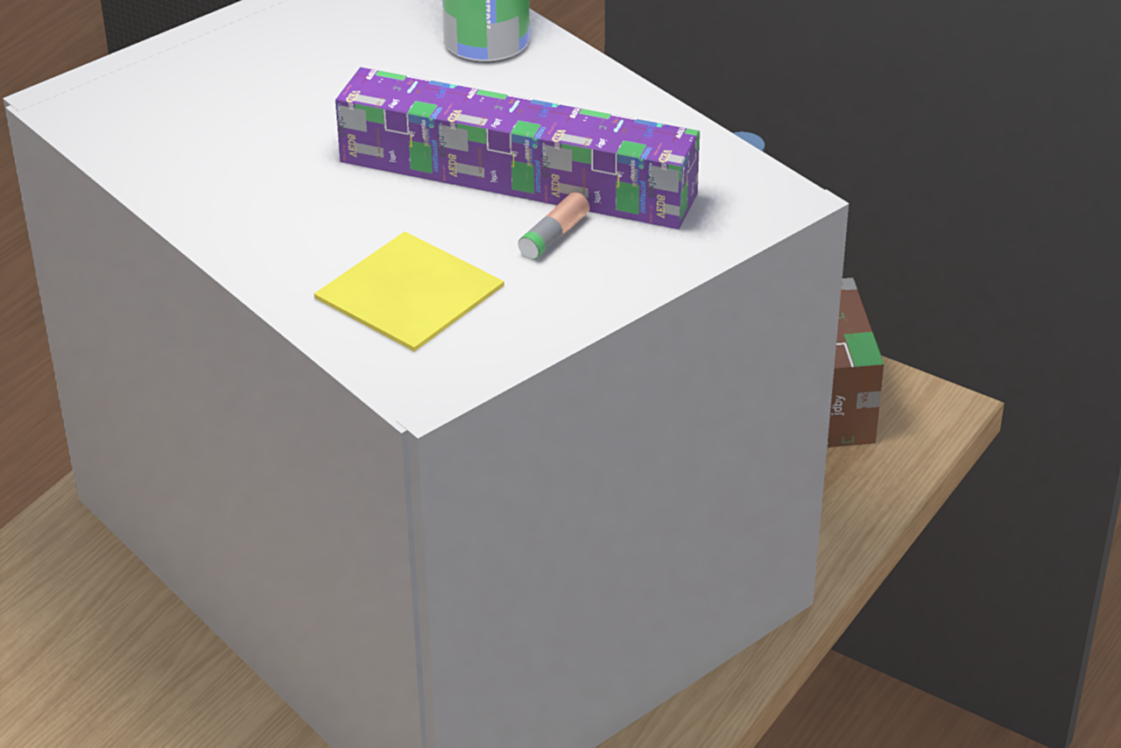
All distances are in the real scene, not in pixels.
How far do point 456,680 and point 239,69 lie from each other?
401mm

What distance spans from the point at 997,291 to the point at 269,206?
86.4 centimetres

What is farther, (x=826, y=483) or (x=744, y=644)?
(x=826, y=483)

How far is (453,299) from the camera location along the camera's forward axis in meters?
1.245

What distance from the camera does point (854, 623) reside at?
7.644 ft

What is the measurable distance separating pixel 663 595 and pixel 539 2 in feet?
6.760

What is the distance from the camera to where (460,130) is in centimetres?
130.4

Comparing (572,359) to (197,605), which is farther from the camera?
(197,605)

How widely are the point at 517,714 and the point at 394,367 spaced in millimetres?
251

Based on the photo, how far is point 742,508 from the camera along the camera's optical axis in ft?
4.596

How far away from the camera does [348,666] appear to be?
53.19 inches

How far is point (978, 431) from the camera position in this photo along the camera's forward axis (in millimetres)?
1647

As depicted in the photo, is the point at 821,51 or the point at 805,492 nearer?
the point at 805,492

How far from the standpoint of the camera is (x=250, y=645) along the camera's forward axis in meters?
1.461

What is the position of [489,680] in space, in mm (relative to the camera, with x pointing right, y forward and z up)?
(-40, 1313, -171)

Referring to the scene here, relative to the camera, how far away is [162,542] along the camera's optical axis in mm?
1505

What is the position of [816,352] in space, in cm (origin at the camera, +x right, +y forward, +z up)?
(14.9, 137.0, 1.2)
